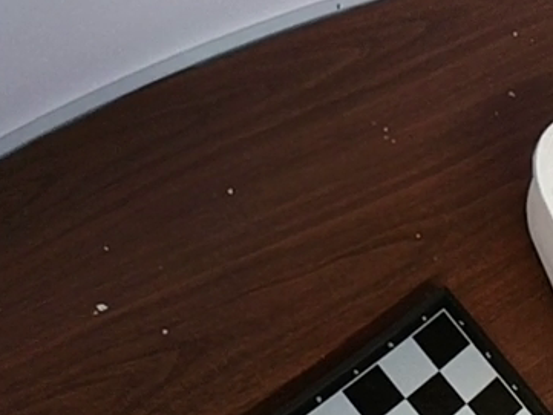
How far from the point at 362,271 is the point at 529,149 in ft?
0.64

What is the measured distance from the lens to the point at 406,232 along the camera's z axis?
0.40m

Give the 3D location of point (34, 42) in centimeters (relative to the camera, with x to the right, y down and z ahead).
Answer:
(-21.2, -13.9, 39.9)

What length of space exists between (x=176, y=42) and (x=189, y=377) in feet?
1.01

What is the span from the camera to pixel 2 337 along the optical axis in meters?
0.38

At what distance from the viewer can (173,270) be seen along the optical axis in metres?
0.39

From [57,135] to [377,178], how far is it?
0.29 meters

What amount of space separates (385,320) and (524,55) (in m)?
0.31

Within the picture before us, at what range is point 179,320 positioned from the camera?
0.38 m

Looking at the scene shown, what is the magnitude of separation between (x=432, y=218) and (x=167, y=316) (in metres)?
0.22

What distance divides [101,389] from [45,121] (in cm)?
25.6

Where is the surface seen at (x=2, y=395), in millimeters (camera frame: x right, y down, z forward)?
(-222, 146, 356)

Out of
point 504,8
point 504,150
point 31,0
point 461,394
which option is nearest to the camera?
point 461,394

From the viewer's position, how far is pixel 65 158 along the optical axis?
0.44 m

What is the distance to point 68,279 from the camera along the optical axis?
393 mm

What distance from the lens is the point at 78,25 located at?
41.0 cm

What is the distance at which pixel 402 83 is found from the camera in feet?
1.50

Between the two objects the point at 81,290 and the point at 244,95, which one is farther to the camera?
the point at 244,95

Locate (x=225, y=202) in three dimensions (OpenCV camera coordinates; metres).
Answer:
(-0.041, -0.004, 0.415)

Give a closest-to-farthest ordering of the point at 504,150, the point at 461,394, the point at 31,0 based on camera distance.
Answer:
the point at 461,394, the point at 31,0, the point at 504,150

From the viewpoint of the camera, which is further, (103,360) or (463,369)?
(103,360)

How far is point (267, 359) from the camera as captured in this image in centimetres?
36.4

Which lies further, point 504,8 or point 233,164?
point 504,8
